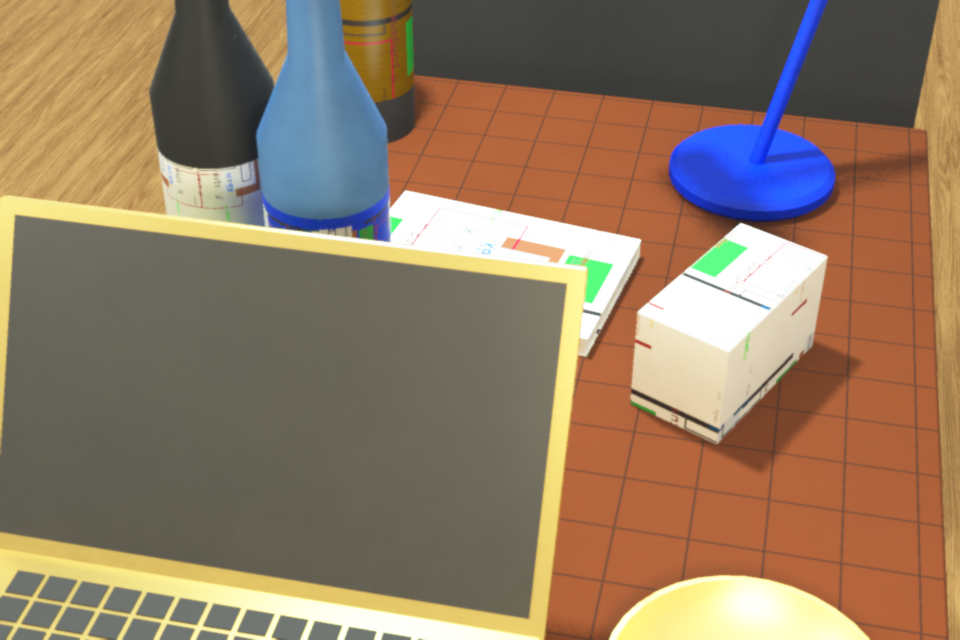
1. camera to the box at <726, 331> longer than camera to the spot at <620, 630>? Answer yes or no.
Yes.
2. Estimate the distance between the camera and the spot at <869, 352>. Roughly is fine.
Approximately 990 millimetres.
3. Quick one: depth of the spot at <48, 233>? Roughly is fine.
The camera is 795 millimetres from the spot at <48, 233>.
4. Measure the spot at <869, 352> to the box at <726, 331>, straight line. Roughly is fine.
Around 157 millimetres.
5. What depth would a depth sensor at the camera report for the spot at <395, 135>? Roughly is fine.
About 1215 millimetres from the camera.
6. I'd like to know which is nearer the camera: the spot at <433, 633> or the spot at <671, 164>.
Pretty sure it's the spot at <433, 633>.
